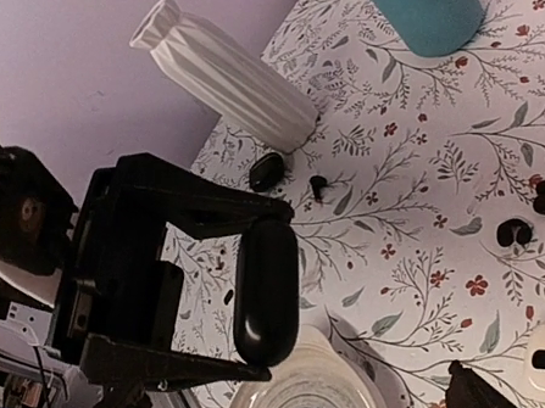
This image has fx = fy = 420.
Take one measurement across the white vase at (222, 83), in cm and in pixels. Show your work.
Real size ≈ 7.5 cm
Endpoints: (207, 104), (246, 51)
Size in pixels = √((246 - 207)² + (104 - 51)²) = 66 px
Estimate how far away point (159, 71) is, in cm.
72.7
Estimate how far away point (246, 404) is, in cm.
37.0
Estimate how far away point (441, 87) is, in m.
0.401
